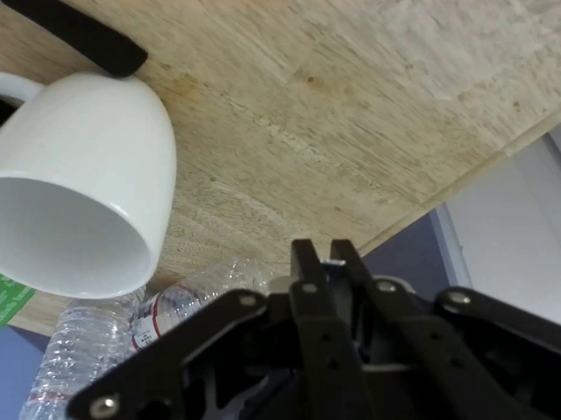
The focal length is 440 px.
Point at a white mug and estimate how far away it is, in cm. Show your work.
Position in the image: (58, 204)
Edge pixels: (41, 289), (47, 86)
Size in pixels = sqrt((47 - 41)^2 + (289 - 86)^2) = 203 px
Actual size: about 10.6 cm
Depth = focal length * actual size / size in pixels = 440 * 10.6 / 203 = 23.0 cm
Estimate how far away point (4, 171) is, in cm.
17.0
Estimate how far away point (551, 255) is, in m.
0.51
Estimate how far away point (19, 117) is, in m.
0.20
